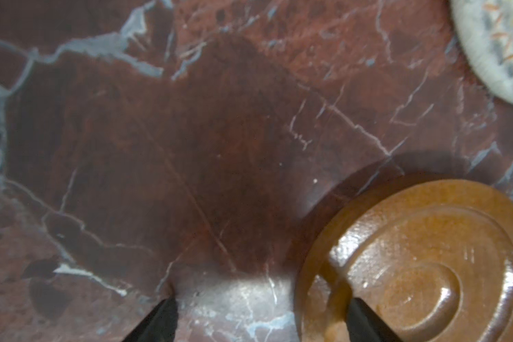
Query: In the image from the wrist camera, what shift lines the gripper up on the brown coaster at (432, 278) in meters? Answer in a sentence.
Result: Shift 0.077 m to the right and 0.005 m up.
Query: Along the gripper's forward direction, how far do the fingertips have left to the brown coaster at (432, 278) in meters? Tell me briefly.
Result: 0.011 m ahead.
